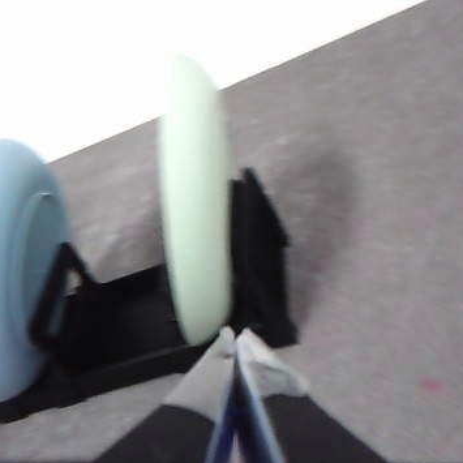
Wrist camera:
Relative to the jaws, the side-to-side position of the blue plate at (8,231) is 14.8 centimetres left.
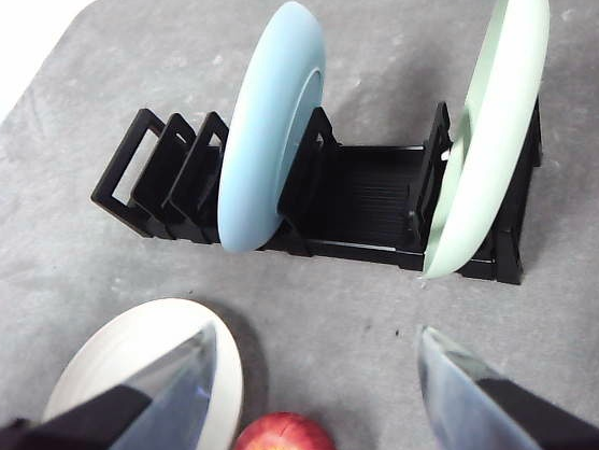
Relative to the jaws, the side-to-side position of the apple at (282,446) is 2.3 centimetres left.
